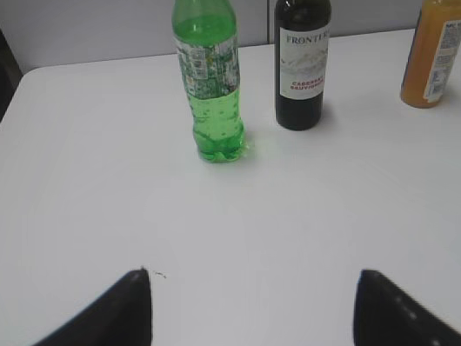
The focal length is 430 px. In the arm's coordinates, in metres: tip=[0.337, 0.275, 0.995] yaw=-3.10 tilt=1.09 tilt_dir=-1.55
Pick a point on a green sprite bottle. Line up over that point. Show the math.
Green sprite bottle: at (209, 75)
Where the gripper would land: below the picture
Error right in the picture ≈ -0.034 m
Error up in the picture ≈ 0.306 m
Picture right, in the arm's axes = (cos(yaw), sin(yaw)) = (cos(-3.10), sin(-3.10)) = (-0.999, -0.042)
Picture up, in the arm's axes = (-sin(yaw), cos(yaw)) = (0.042, -0.999)
Move = error right × picture right + error up × picture up = -0.034 × (-0.999, -0.042) + 0.306 × (0.042, -0.999) = (0.047, -0.304) m
Goal = tip + move = (0.337, 0.275) + (0.047, -0.304) = (0.384, -0.029) m
Distance to move = √(0.047² + (-0.304)²) = 0.308 m
Already lined up (within 0.02 m)? 0.308 ≥ 0.02, so no
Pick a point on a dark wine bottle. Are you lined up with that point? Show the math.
Dark wine bottle: at (300, 61)
Where the gripper would land: below the picture
Error right in the picture ≈ 0.061 m
Error up in the picture ≈ 0.357 m
Picture right, in the arm's axes = (cos(yaw), sin(yaw)) = (cos(-3.10), sin(-3.10)) = (-0.999, -0.042)
Picture up, in the arm's axes = (-sin(yaw), cos(yaw)) = (0.042, -0.999)
Move = error right × picture right + error up × picture up = 0.061 × (-0.999, -0.042) + 0.357 × (0.042, -0.999) = (-0.046, -0.359) m
Goal = tip + move = (0.337, 0.275) + (-0.046, -0.359) = (0.291, -0.084) m
Distance to move = √((-0.046)² + (-0.359)²) = 0.362 m
Lined up (within 0.02 m)? 0.362 ≥ 0.02, so no
